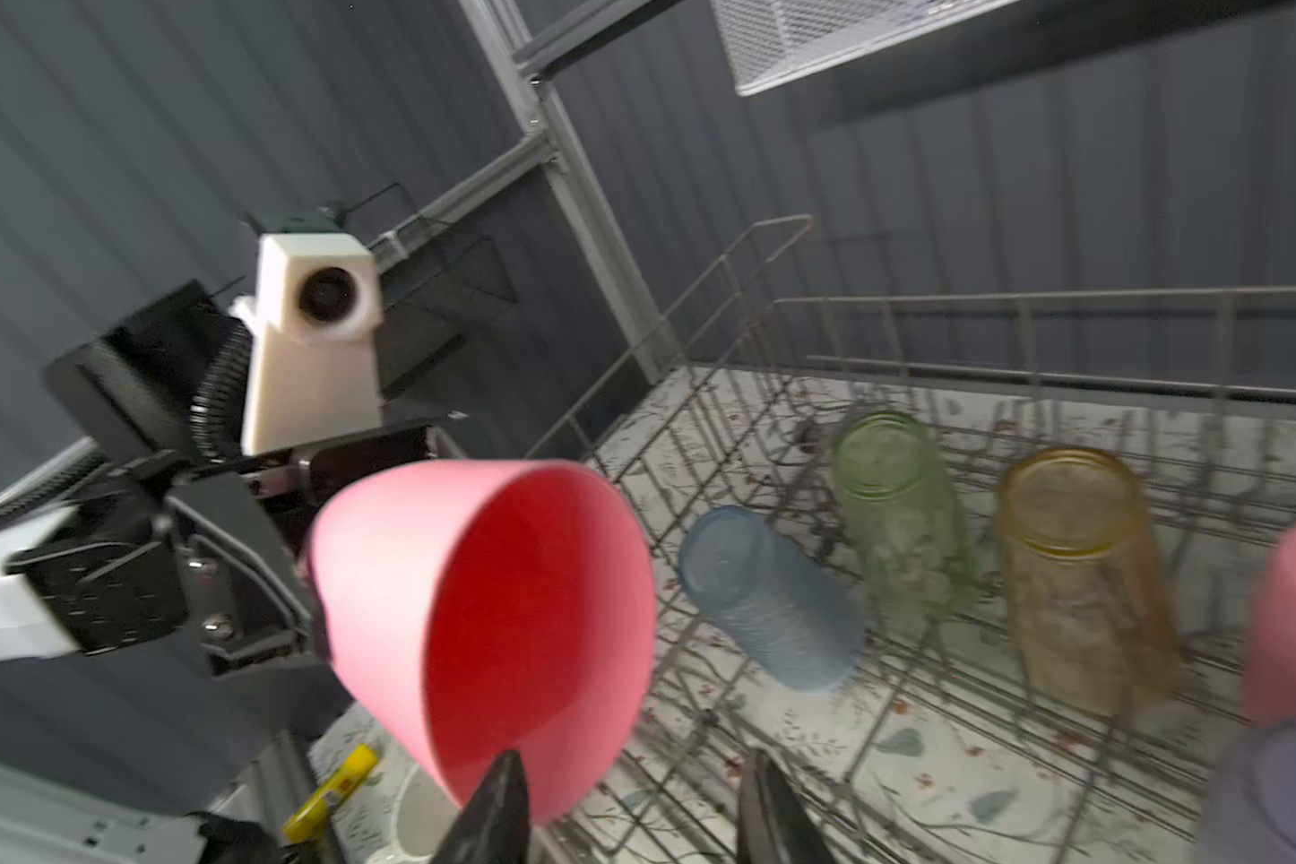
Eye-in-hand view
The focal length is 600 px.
<question>If you rotated the image a full 360 degrees, which side of the pink cup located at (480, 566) would the blue tumbler be on, left or right?
(1) right
(2) left</question>
<answer>1</answer>
<question>Which way do you tap the pink cup, right or left in this view, to close the gap between it and the blue tumbler?
(1) right
(2) left</question>
<answer>1</answer>
<question>If the pink cup were moved to exactly where the blue tumbler is, would it look smaller in the photo?
(1) yes
(2) no</question>
<answer>1</answer>
